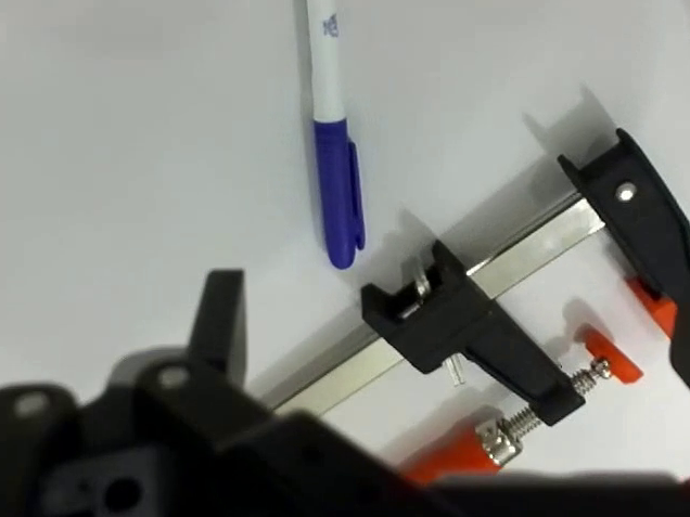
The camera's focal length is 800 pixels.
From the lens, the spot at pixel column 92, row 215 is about 30.9 centimetres away.
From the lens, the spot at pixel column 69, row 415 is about 10.6 centimetres away.
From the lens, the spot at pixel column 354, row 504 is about 8.5 centimetres away.
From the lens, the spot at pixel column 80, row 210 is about 30.7 centimetres away.
